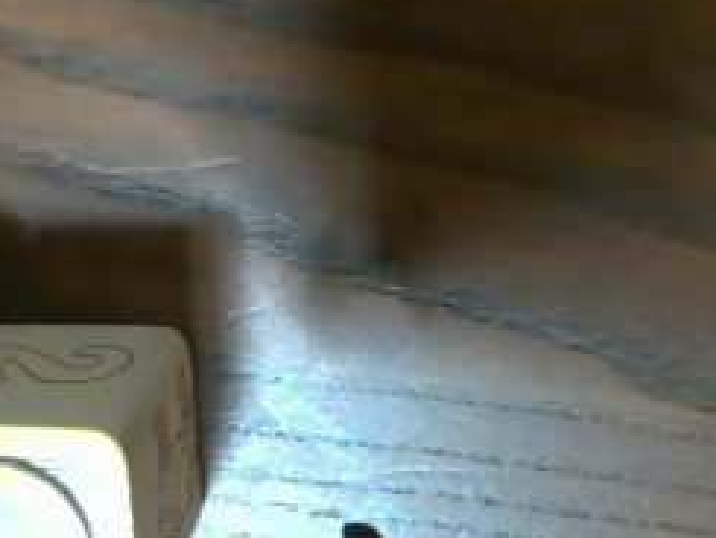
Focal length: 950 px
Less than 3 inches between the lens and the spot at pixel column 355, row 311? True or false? False.
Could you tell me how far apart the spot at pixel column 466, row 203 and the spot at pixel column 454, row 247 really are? Around 0.2 inches.
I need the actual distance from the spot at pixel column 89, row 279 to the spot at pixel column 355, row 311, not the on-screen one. Around 1.4 inches.
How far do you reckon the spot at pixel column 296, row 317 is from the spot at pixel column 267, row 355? Around 0.3 inches.
